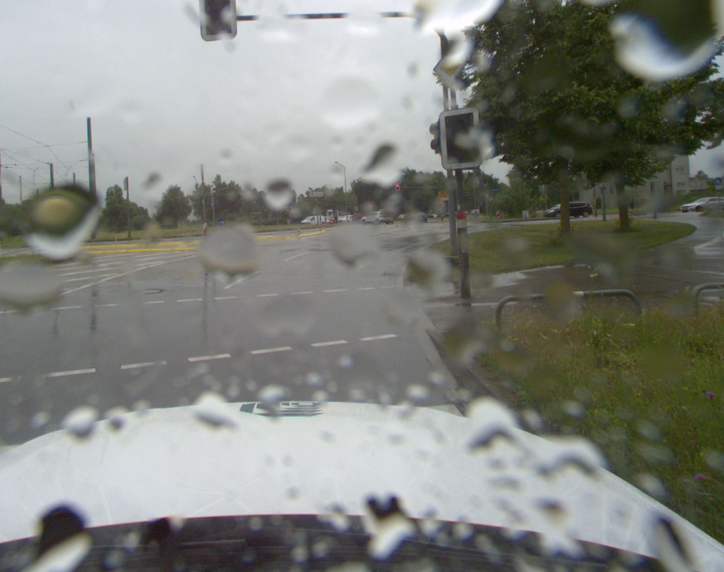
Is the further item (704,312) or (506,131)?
(506,131)

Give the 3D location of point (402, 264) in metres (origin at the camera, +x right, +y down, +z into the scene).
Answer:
(1.04, -0.68, 14.79)

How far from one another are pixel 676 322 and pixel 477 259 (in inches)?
361

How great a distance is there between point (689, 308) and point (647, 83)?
10.9m

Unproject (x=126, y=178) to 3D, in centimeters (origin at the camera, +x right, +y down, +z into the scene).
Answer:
(-1528, -681, 2920)

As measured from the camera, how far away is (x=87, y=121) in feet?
101

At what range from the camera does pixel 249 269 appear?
13.5m

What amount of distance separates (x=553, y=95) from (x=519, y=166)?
1018 cm

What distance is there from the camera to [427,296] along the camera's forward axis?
9.19 metres

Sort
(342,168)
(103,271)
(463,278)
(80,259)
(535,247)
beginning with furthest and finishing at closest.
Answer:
(342,168)
(535,247)
(80,259)
(103,271)
(463,278)

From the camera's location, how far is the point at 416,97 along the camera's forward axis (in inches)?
339

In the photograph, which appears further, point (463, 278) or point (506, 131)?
point (506, 131)

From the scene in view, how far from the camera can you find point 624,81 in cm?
1584

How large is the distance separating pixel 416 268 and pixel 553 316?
7200 millimetres

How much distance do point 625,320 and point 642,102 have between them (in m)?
11.6

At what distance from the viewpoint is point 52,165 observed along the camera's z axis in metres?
16.9

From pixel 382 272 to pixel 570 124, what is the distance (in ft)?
30.5

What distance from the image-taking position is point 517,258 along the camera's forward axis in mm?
15061

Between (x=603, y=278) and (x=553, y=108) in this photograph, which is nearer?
(x=603, y=278)

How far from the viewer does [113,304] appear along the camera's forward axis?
8.13 m

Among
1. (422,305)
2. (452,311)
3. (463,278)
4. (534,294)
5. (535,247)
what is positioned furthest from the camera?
(535,247)

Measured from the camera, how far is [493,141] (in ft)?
61.1

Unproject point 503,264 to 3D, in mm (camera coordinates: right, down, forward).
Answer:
(3312, -608, 13041)
